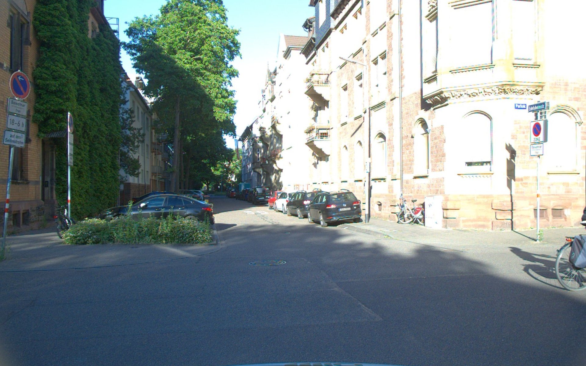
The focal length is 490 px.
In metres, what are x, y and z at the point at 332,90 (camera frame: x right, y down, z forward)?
(2.31, -5.62, 32.45)

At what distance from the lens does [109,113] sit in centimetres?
3118

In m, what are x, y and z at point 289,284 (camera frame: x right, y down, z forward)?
(-0.13, 1.51, 7.51)

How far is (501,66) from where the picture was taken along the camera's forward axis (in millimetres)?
16322

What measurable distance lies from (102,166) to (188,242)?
689 inches

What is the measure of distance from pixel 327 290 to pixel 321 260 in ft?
9.45

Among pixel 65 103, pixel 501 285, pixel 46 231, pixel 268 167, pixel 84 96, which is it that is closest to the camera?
pixel 501 285

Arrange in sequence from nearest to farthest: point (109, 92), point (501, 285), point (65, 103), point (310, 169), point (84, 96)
point (501, 285) → point (65, 103) → point (84, 96) → point (109, 92) → point (310, 169)

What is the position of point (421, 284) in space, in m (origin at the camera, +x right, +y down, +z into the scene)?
(1.85, 1.49, 7.36)

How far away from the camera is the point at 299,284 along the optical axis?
299 inches

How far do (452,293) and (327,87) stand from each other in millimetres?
27338

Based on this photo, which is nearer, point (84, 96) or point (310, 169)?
point (84, 96)

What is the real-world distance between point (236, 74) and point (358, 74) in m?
12.0

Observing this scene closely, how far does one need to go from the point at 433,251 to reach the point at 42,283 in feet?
26.2

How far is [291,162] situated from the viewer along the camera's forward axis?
49993 millimetres

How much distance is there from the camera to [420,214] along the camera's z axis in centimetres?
1921

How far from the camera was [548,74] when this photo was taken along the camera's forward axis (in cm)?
1701

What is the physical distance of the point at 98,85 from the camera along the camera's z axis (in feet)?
91.0

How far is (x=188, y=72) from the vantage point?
34443mm

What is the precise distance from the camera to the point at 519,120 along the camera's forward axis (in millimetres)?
16711

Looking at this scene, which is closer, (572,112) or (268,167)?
(572,112)

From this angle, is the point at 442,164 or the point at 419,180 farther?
the point at 419,180

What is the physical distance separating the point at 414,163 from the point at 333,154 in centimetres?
1220
